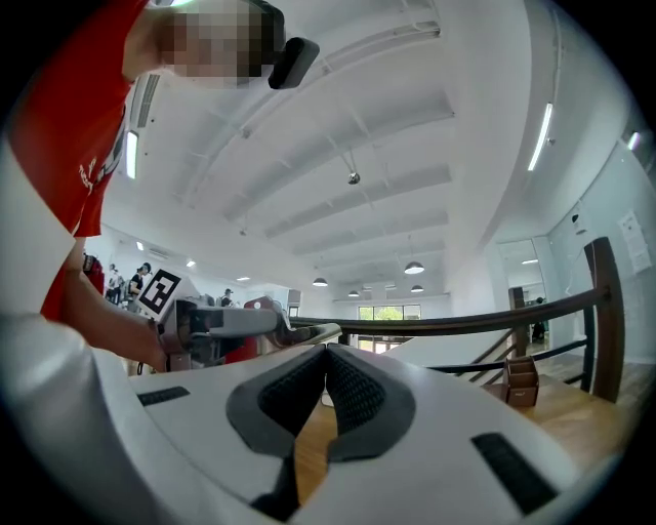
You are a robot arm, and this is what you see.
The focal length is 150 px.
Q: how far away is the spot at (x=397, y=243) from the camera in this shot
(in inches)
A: Close to 186.7 in.
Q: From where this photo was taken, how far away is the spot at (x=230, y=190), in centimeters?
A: It's about 299.0 cm away.
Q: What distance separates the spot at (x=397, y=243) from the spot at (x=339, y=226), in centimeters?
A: Looks like 197.2 cm.
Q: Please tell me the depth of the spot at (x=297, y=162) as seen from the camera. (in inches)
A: Roughly 100.9 in.
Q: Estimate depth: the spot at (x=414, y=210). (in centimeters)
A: About 362.1 cm from the camera.
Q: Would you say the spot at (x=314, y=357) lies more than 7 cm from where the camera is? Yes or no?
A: Yes
